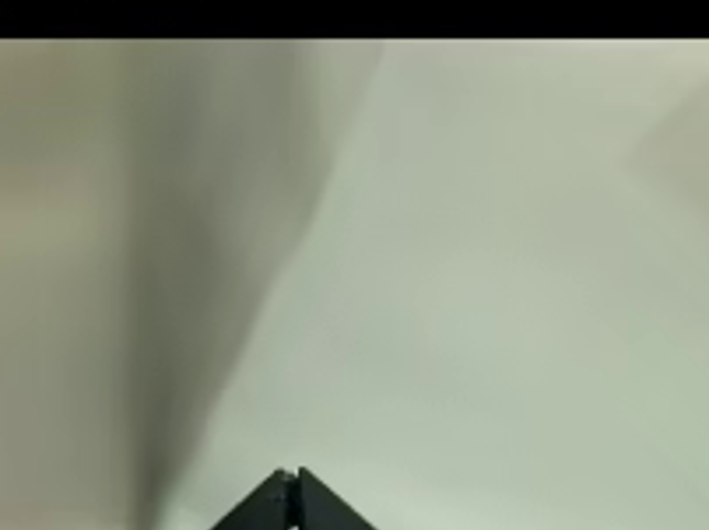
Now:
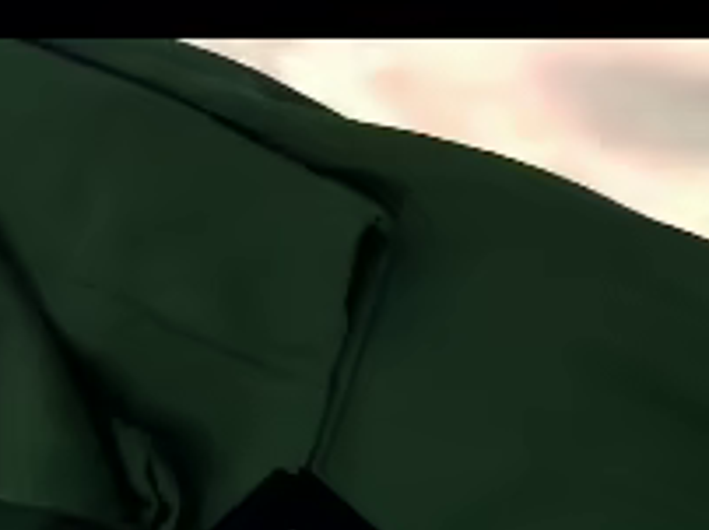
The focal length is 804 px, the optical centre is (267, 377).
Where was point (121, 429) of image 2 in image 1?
out of view
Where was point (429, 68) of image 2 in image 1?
out of view
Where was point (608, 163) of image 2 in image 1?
out of view
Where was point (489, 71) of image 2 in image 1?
out of view
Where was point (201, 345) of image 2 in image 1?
out of view
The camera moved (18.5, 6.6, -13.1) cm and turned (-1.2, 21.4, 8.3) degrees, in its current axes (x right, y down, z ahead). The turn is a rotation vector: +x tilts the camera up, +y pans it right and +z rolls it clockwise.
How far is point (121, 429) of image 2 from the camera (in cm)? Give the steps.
In image 1: out of view, so can't triangulate
Depth by eye: about 36.2 cm
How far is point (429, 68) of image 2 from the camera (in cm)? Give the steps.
In image 1: out of view, so can't triangulate
Depth by eye: about 30.2 cm
